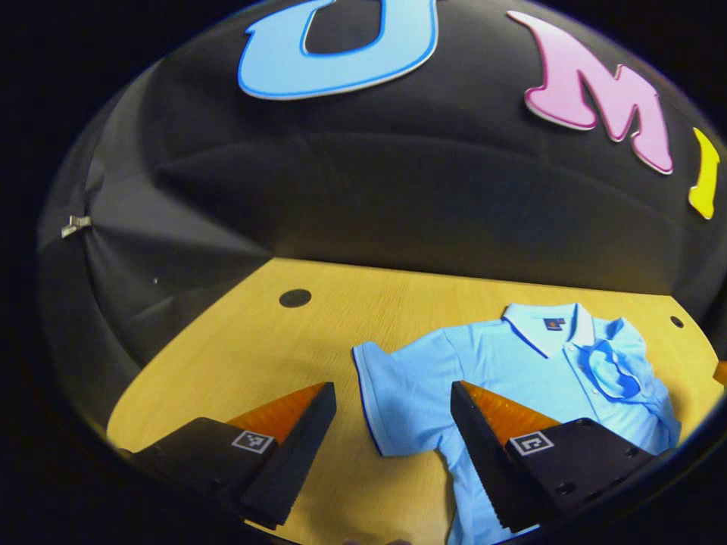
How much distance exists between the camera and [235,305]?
13.64 inches

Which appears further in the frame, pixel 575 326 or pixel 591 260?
pixel 591 260

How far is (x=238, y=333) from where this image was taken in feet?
0.94

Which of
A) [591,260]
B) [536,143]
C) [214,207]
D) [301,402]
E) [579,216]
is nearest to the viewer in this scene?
[301,402]

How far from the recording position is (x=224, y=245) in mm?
442

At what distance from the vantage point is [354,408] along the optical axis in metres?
0.19

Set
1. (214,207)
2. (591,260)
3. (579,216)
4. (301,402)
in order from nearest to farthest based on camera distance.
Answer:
(301,402), (579,216), (591,260), (214,207)

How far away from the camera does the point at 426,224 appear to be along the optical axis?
348mm

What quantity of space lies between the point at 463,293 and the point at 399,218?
16.4cm

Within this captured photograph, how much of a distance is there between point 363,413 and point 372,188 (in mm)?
306

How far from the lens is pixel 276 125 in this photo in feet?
0.86

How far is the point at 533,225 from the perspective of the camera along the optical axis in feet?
0.96

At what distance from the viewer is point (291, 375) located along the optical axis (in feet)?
0.75

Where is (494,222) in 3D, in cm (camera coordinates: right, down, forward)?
(18.5, -8.5, 31.1)

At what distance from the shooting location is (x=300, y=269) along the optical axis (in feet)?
1.47

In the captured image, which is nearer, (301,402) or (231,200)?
(301,402)

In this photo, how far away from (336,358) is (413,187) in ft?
0.85

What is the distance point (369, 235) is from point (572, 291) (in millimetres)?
400

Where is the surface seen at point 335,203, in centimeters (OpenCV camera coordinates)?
(-4.5, -11.7, 35.7)

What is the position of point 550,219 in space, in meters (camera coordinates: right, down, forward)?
(0.270, -0.093, 0.274)

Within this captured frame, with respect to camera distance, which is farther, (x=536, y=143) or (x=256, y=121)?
(x=256, y=121)

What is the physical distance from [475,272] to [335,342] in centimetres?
27.3

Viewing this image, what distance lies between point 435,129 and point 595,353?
1.233 feet
